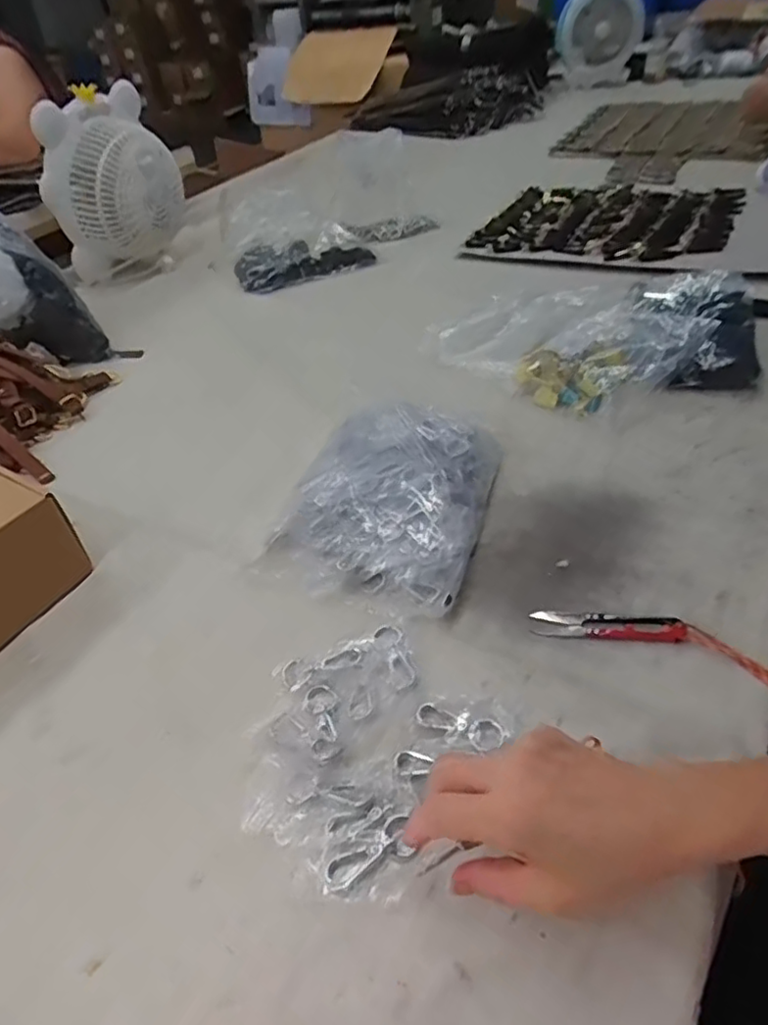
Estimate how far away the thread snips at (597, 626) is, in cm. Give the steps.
Edge pixels: (530, 620), (687, 629)
True size ≈ 11.6 cm
Size in pixels = √((687 − 530)² + (629 − 620)²) = 157 px
Focal length ≈ 630 px
Distance = focal length × true size ÷ size in pixels = 630 × 11.6 ÷ 157 = 46.5 cm
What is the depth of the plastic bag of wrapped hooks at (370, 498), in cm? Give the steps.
Edge pixels: (413, 406), (348, 592)
True size ≈ 17.7 cm
Size in pixels = √((413 − 348)² + (592 − 406)²) = 197 px
Distance = focal length × true size ÷ size in pixels = 630 × 17.7 ÷ 197 = 56.6 cm
